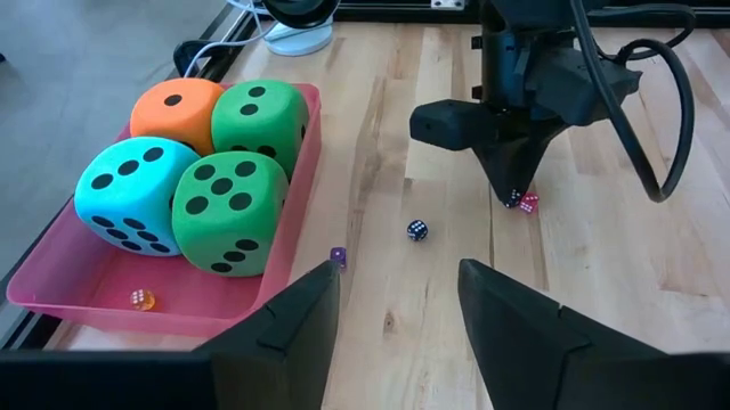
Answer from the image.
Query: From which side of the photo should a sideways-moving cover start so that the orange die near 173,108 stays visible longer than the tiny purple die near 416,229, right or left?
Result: Right
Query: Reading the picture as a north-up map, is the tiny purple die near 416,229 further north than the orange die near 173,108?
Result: No
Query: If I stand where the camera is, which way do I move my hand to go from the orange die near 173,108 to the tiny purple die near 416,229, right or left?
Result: Right
